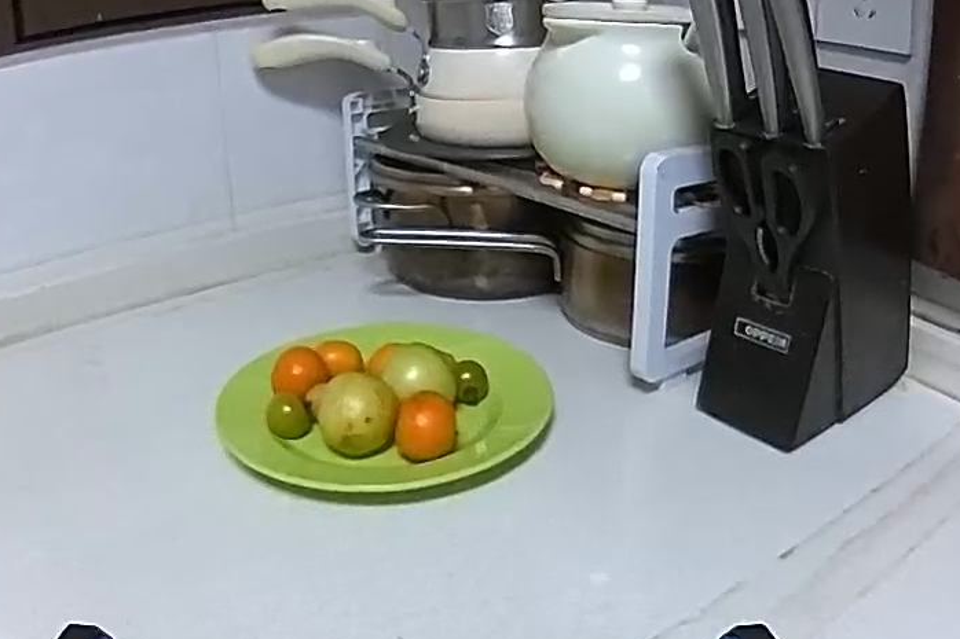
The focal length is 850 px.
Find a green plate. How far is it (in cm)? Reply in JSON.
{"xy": [513, 412], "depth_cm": 53.7}
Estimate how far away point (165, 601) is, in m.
0.41
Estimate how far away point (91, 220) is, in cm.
73.0
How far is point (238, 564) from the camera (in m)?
0.43
